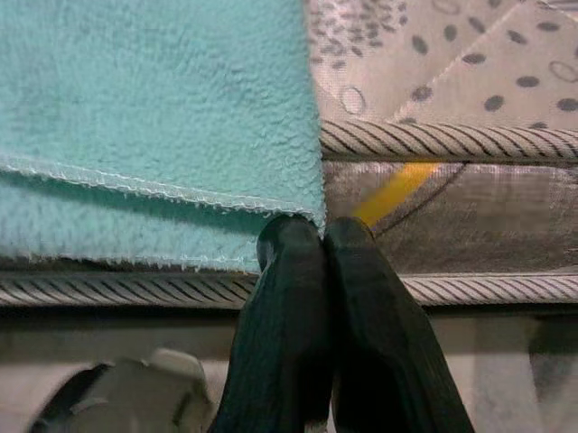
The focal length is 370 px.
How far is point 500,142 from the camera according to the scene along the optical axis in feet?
0.368

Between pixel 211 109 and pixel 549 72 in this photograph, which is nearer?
pixel 211 109

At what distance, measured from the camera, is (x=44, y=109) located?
94 millimetres

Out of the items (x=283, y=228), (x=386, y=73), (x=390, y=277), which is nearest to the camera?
(x=390, y=277)

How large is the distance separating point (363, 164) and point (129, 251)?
0.217 ft

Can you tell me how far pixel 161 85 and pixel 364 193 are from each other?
0.212 ft

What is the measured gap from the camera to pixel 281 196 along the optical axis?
10.1 centimetres

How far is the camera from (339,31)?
0.113 metres

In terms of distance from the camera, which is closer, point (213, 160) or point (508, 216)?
point (213, 160)

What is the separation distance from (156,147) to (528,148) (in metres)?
0.110

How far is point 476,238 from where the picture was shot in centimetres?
12.9

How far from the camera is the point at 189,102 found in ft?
0.337

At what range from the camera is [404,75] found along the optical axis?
4.55 inches

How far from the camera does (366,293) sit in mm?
65

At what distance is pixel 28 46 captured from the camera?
0.096m

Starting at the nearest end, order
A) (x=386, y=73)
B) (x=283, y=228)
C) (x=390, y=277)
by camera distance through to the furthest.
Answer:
(x=390, y=277)
(x=283, y=228)
(x=386, y=73)

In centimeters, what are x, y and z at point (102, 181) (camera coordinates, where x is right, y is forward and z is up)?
(-4.7, 9.2, 0.8)

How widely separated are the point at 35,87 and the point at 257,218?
6.6 cm

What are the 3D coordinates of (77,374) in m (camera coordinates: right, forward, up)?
(-0.126, 0.220, -0.096)

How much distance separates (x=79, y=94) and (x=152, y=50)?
0.023 m

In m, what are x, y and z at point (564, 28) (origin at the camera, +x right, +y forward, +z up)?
(0.098, 0.132, 0.066)

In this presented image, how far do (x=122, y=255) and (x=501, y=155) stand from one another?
0.111 meters
